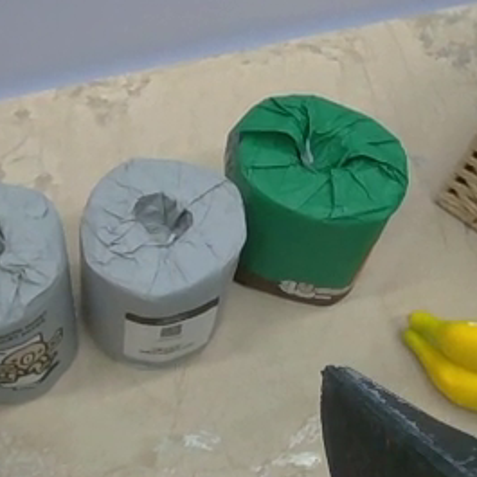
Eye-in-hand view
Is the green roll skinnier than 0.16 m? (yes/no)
Yes.

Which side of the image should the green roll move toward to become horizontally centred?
Left.

